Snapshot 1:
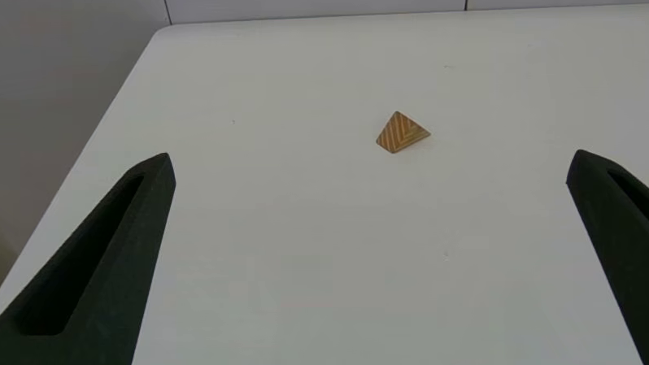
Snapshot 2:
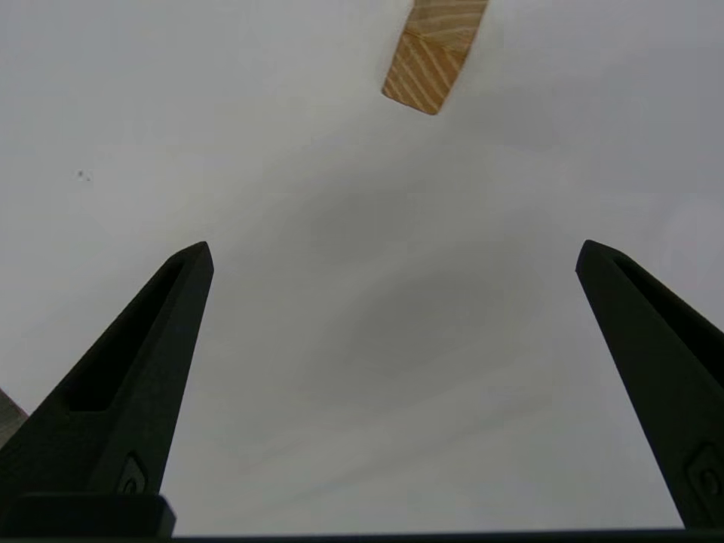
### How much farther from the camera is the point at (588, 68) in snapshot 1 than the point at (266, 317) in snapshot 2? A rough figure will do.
32 cm

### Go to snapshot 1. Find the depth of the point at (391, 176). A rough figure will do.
about 44 cm

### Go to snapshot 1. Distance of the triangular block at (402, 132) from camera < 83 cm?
yep

